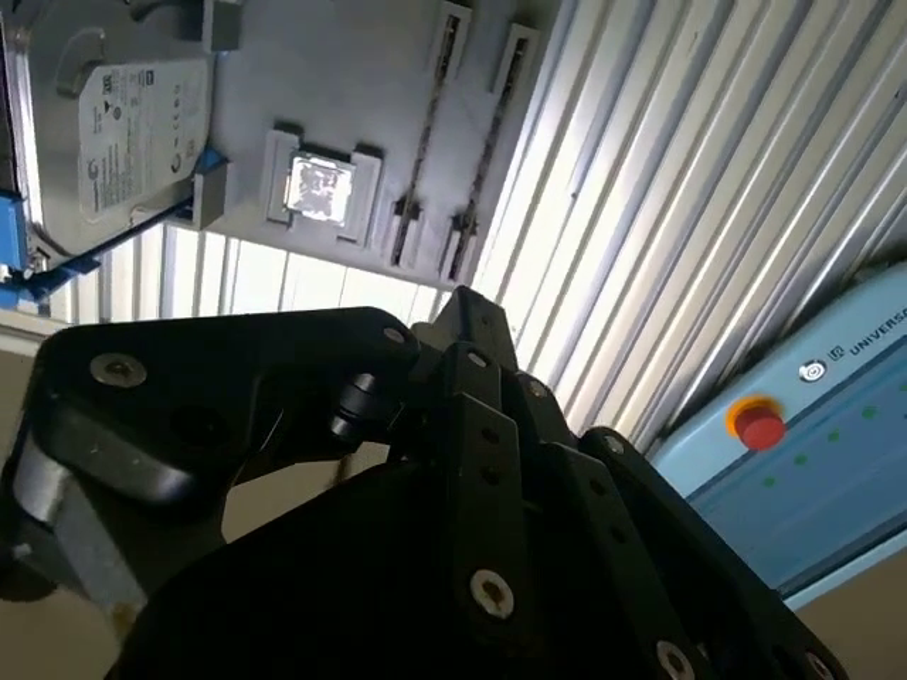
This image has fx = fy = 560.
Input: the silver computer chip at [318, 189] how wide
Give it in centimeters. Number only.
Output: 3.6
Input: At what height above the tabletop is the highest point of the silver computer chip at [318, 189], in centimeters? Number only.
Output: 2.1
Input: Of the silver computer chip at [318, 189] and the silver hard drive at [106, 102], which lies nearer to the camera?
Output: silver hard drive
